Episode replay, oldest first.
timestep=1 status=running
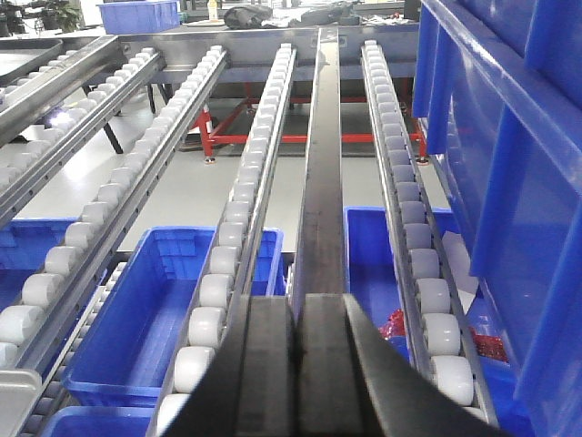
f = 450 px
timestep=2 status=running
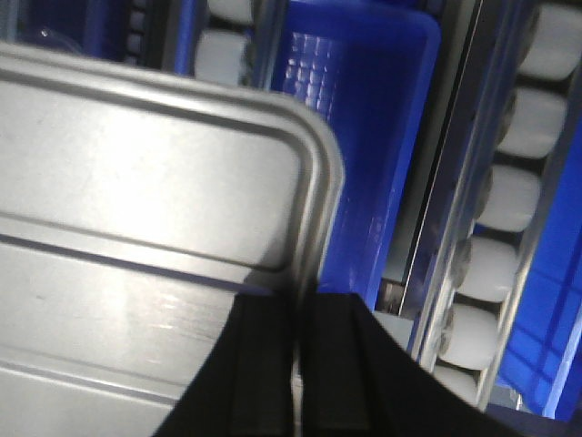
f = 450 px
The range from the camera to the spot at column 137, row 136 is 116 millimetres.
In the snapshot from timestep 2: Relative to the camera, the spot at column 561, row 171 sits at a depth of 214 millimetres.
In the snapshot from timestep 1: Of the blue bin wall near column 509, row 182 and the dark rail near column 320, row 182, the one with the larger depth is the dark rail.
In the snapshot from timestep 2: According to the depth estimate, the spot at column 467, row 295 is 220 millimetres from the camera.
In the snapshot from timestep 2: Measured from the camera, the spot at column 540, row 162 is 214 millimetres away.
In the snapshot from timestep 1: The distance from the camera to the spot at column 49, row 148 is 636 millimetres.
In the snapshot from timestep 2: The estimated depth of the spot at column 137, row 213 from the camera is 123 millimetres.
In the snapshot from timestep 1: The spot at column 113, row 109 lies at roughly 818 millimetres from the camera.
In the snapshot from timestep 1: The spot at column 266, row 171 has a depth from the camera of 569 millimetres.
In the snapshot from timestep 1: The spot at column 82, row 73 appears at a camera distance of 904 millimetres.
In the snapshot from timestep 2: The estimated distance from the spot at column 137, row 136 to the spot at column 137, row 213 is 21 millimetres.
